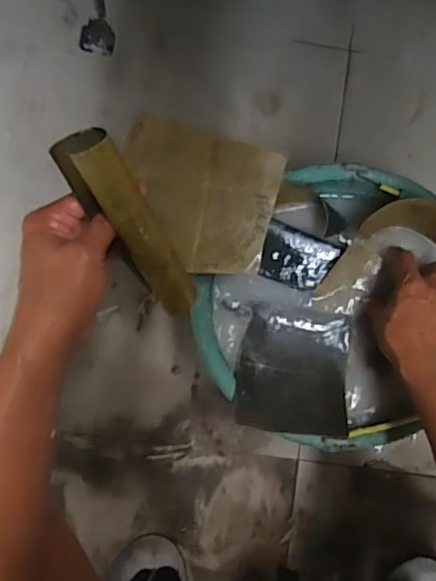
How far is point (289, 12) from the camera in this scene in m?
0.826

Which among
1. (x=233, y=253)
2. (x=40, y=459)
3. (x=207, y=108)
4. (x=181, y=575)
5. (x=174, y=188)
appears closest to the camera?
(x=40, y=459)

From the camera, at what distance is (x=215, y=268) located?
0.497m

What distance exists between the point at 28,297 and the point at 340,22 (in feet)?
2.182

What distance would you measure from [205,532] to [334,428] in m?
0.298

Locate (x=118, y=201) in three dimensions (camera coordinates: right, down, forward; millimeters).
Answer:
(-63, -58, 381)

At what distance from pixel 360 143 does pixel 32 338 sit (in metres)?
0.584

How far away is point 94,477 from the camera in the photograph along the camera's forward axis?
2.483 feet

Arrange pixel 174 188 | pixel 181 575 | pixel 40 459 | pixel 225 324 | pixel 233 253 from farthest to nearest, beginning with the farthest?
pixel 181 575, pixel 225 324, pixel 233 253, pixel 174 188, pixel 40 459

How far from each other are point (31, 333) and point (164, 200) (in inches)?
5.55

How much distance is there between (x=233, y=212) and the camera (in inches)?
19.00

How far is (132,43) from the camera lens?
0.836 meters

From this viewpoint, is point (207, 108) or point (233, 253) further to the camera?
point (207, 108)

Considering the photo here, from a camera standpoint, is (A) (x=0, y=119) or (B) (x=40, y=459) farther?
(A) (x=0, y=119)

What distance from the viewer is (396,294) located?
0.516m

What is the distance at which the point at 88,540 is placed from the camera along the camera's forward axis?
2.429 feet

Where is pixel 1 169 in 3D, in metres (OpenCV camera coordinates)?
(-0.298, -0.170, 0.840)

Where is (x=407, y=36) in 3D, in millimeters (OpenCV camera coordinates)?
(278, -373, 788)

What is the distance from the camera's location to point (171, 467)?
749mm

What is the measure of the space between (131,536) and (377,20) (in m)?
0.791

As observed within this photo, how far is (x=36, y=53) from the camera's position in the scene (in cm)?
84.9

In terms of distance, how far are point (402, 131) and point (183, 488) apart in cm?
58.7

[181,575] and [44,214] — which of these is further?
[181,575]
